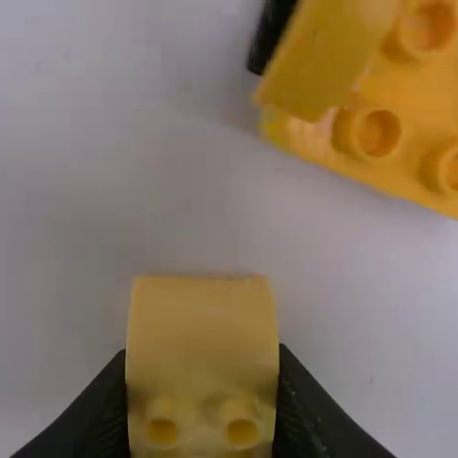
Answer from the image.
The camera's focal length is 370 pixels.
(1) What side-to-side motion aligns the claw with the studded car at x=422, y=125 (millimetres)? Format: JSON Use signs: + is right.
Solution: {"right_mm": 37}
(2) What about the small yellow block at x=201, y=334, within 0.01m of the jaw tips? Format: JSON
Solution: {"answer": false}
